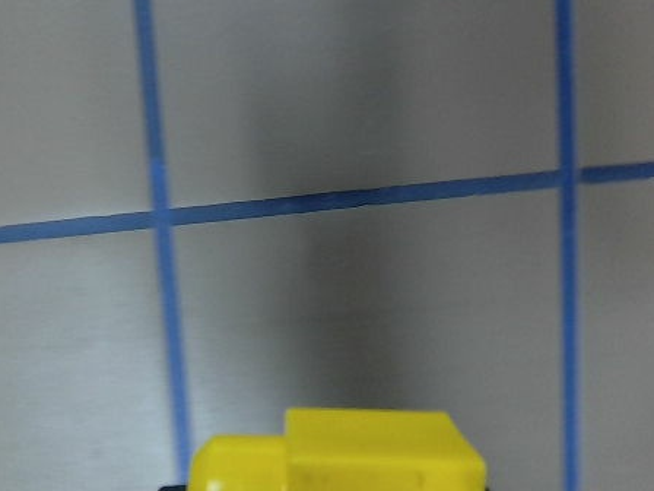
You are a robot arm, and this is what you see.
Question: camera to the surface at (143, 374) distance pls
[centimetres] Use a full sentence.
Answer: The z-distance from the camera to the surface at (143, 374) is 39.9 centimetres.

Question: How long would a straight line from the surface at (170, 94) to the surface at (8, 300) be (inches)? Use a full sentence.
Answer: As the crow flies, the surface at (170, 94) to the surface at (8, 300) is 6.1 inches.

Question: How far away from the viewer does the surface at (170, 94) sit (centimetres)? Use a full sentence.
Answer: The z-distance from the camera to the surface at (170, 94) is 38.6 centimetres.

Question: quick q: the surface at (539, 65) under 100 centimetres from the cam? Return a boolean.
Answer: True

